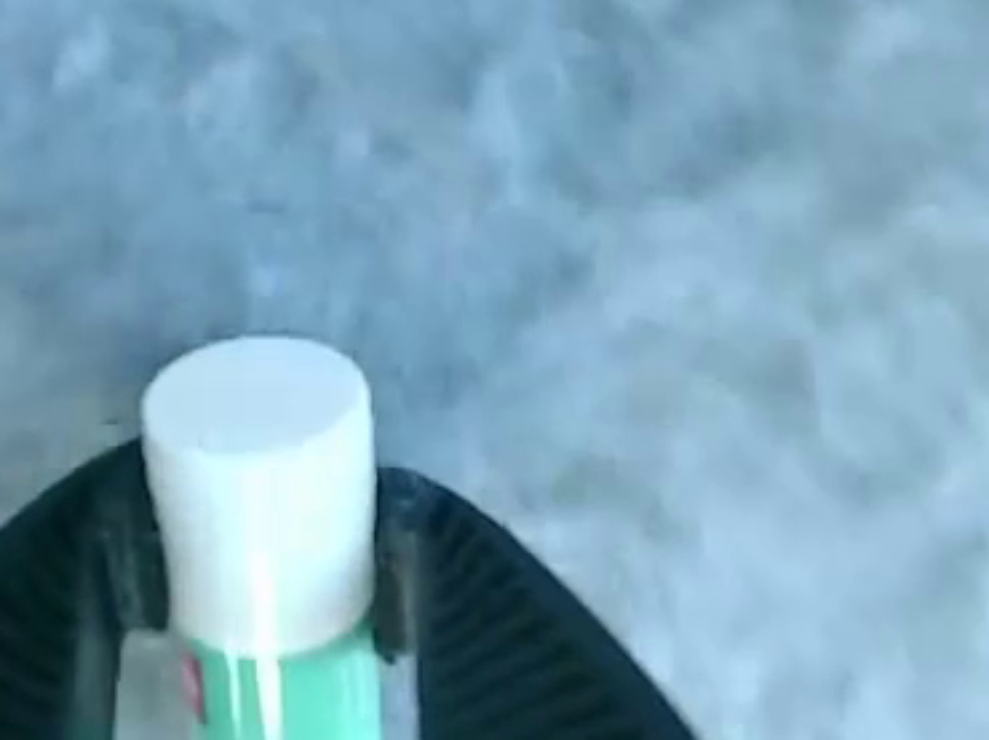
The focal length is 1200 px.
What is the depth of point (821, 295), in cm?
10.9
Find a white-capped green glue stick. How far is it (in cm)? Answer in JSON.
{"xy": [263, 468], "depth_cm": 10.1}
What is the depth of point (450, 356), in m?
0.116
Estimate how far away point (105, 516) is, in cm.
11.1
